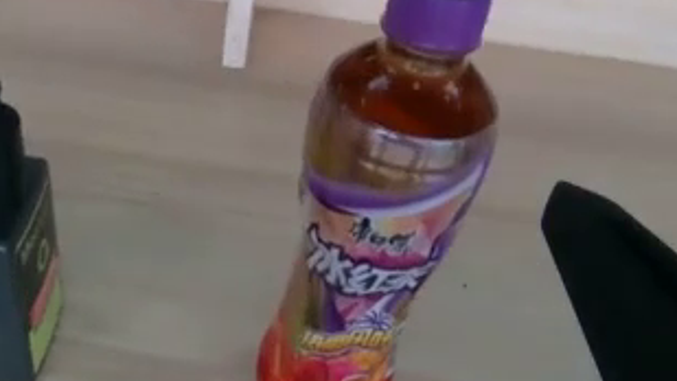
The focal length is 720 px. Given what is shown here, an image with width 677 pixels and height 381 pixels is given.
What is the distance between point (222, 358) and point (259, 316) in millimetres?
35

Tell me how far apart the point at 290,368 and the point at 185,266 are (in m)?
0.123

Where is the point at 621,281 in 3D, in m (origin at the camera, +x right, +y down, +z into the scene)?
(0.039, 0.013, 0.109)

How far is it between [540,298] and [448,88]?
25.1cm

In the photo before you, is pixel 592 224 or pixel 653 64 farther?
pixel 653 64

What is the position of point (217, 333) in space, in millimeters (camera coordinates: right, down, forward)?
(-66, 78, 380)

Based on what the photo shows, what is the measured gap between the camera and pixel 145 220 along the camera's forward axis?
43.2cm

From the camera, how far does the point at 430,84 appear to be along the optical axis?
226 millimetres

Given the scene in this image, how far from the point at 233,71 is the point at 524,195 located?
0.764 ft

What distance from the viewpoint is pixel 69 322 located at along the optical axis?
0.365m

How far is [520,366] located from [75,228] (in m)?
0.265

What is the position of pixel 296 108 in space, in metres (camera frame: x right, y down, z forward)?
(-0.034, -0.060, 0.542)

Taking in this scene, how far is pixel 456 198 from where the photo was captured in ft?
0.777

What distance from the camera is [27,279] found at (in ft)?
0.930

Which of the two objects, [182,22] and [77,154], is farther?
[182,22]

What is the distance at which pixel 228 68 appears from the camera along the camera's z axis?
1.855 ft

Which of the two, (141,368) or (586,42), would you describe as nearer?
(141,368)

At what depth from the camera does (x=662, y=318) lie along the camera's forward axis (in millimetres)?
101

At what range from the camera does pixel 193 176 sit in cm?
46.9

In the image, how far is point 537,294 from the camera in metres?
0.445

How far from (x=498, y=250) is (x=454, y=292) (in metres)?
0.051

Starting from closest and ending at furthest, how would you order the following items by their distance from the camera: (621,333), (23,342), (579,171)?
(621,333)
(23,342)
(579,171)

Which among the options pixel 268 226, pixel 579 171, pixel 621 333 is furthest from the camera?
pixel 579 171
